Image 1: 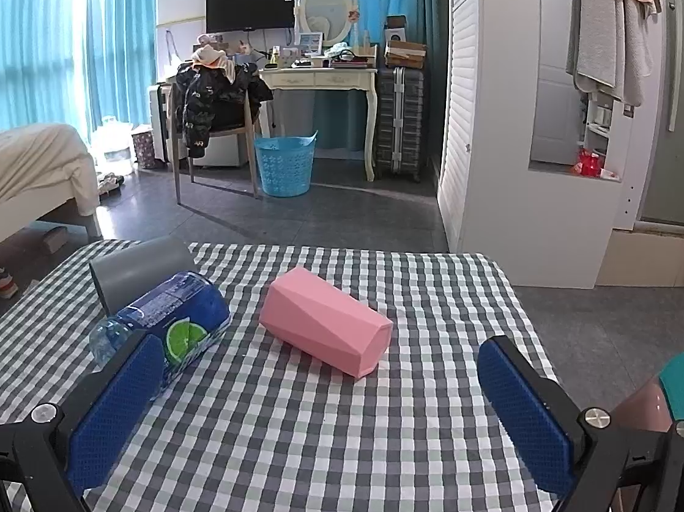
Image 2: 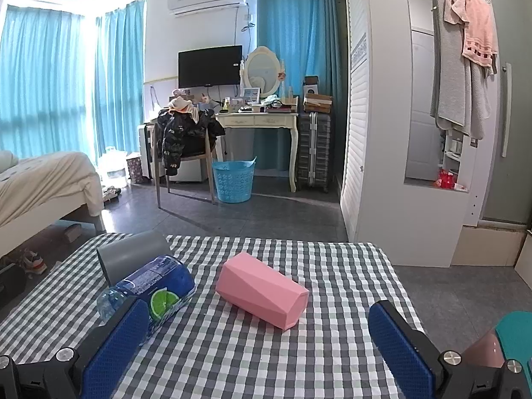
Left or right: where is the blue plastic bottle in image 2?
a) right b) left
b
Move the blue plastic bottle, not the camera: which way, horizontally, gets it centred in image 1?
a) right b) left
a
